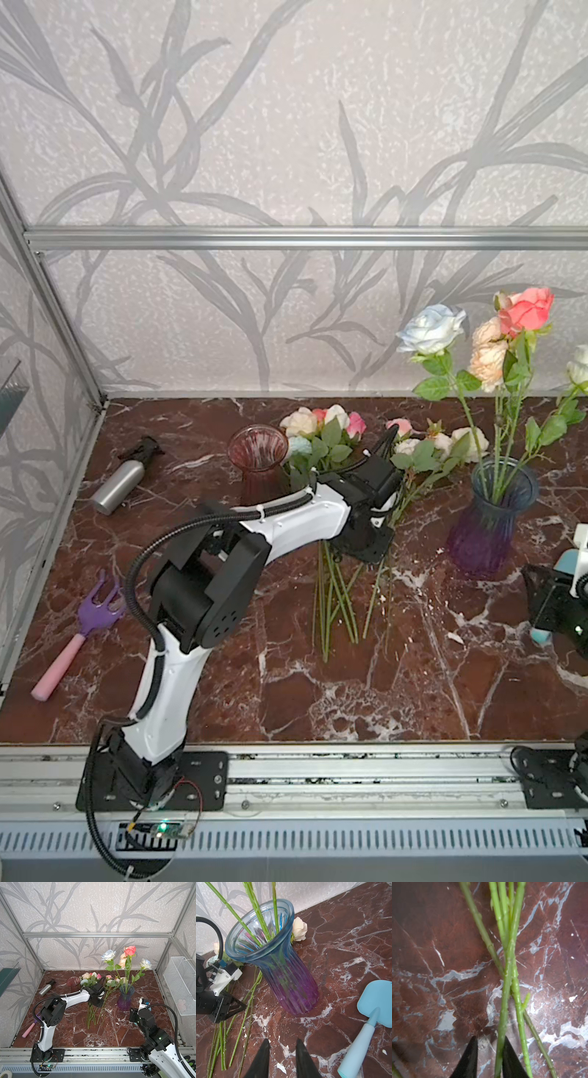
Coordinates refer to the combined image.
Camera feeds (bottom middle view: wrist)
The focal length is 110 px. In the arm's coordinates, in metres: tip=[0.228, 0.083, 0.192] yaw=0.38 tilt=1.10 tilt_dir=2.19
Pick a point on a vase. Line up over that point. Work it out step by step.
Vase: pixel (281, 967)
Where the gripper would land: (315, 1052)
Error right in the image ≈ -0.005 m
Error up in the image ≈ 0.095 m
Image right, in the arm's axes = (cos(yaw), sin(yaw)) = (cos(0.38), sin(0.38)) = (0.929, 0.371)
Image up, in the arm's axes = (-sin(yaw), cos(yaw)) = (-0.371, 0.929)
Move = error right × image right + error up × image up = -0.005 × (0.929, 0.371) + 0.095 × (-0.371, 0.929) = (-0.040, 0.086) m
Target = tip + move = (0.228, 0.083) + (-0.040, 0.086) = (0.188, 0.169) m
Length of the move = √((-0.040)² + 0.086²) = 0.095 m
Lined up to begin with (within 0.02 m)? 0.095 ≥ 0.02, so no
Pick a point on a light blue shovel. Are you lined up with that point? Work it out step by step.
Light blue shovel: pixel (382, 1004)
Where the gripper would land: (315, 1052)
Error right in the image ≈ 0.146 m
Error up in the image ≈ 0.075 m
Image right, in the arm's axes = (cos(yaw), sin(yaw)) = (cos(0.38), sin(0.38)) = (0.929, 0.371)
Image up, in the arm's axes = (-sin(yaw), cos(yaw)) = (-0.371, 0.929)
Move = error right × image right + error up × image up = 0.146 × (0.929, 0.371) + 0.075 × (-0.371, 0.929) = (0.108, 0.124) m
Target = tip + move = (0.228, 0.083) + (0.108, 0.124) = (0.336, 0.207) m
Length of the move = √(0.108² + 0.124²) = 0.164 m
Lined up (within 0.02 m)? 0.164 ≥ 0.02, so no
